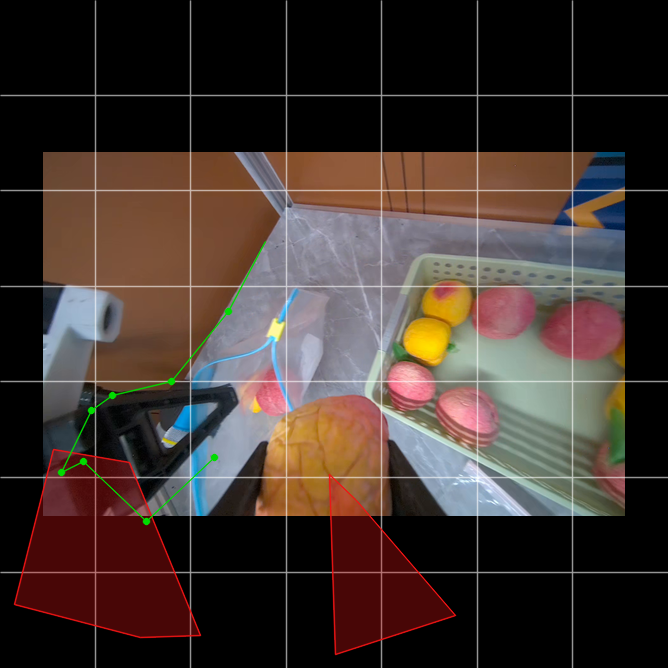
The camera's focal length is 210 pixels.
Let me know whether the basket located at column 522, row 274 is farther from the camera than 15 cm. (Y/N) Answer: Y
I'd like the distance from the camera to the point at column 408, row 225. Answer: 43.0 cm
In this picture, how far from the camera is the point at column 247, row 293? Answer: 55.3 cm
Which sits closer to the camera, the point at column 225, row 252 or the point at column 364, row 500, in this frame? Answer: the point at column 364, row 500
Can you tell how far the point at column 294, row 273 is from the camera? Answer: 50.8 cm
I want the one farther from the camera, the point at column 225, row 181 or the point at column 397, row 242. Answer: the point at column 225, row 181
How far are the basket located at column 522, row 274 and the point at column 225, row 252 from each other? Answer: 61.7 cm
